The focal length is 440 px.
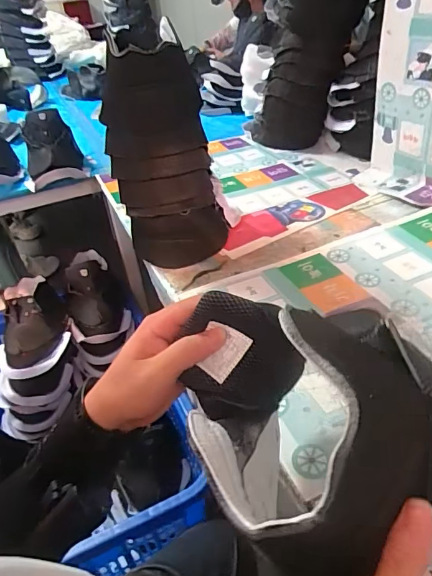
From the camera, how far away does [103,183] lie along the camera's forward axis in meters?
1.16

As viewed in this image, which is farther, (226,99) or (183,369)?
(226,99)

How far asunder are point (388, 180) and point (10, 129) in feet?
3.92

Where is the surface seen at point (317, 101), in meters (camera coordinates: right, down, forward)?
(0.262, -0.484, 1.138)

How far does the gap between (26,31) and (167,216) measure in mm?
2161

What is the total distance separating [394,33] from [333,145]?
0.40 meters

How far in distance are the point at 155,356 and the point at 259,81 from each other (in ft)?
3.89

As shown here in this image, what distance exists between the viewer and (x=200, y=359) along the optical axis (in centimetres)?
33.8

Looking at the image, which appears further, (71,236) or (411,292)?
(71,236)

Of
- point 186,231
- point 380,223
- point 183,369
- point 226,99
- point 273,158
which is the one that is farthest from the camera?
point 226,99

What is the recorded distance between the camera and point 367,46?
1017 millimetres

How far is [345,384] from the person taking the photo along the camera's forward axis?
0.24 meters

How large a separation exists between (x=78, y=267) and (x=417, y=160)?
0.89 meters

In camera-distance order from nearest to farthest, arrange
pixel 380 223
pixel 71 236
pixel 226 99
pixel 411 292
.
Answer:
pixel 411 292
pixel 380 223
pixel 226 99
pixel 71 236

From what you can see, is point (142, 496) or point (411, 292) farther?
point (142, 496)

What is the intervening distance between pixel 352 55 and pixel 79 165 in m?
0.74

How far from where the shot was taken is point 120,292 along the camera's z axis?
1.29 metres

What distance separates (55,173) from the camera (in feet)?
3.70

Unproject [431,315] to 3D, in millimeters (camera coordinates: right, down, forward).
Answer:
(310, 39, 633)

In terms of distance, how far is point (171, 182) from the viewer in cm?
72.5

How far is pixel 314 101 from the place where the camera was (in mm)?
1144

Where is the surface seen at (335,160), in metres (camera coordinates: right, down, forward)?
(0.315, -0.339, 1.164)

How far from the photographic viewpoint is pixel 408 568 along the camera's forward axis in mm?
227
